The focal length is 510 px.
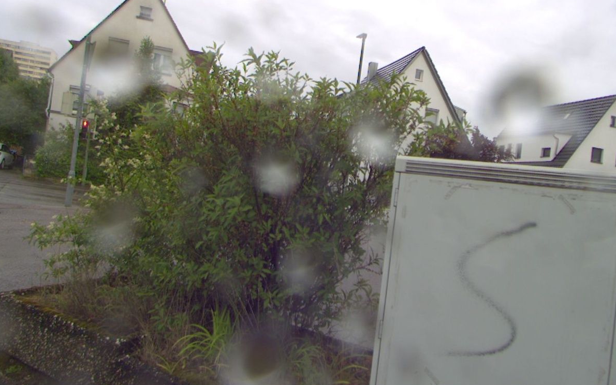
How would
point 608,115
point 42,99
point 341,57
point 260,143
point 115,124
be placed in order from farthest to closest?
point 608,115 → point 42,99 → point 115,124 → point 341,57 → point 260,143

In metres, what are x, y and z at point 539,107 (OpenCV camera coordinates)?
(20.48, -7.18, 44.45)

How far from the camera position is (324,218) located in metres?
3.37

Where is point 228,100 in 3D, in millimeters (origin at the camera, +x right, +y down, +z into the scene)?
(-462, -511, 2959)

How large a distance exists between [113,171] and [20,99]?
35.1 feet

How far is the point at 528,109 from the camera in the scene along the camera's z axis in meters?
45.6

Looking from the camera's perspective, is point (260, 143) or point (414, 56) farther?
point (414, 56)

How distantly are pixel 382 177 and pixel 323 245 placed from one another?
1.64 ft

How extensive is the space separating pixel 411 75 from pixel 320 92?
25.5 inches

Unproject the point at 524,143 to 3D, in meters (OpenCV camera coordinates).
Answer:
(17.15, -3.76, 39.99)

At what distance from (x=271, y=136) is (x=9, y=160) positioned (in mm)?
32974

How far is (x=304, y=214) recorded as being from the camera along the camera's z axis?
2.93 metres

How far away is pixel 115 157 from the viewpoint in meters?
25.0

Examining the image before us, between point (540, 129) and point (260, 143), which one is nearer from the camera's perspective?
point (260, 143)

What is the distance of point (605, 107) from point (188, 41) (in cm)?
4094

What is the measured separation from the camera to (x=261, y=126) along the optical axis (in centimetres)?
251

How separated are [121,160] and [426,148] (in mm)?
24436

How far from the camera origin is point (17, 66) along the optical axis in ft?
133

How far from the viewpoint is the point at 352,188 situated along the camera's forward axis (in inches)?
126

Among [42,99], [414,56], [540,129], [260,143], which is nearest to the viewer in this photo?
[260,143]

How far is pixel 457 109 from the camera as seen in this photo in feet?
112

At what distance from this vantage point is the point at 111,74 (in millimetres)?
27689

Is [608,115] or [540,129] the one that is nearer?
[608,115]
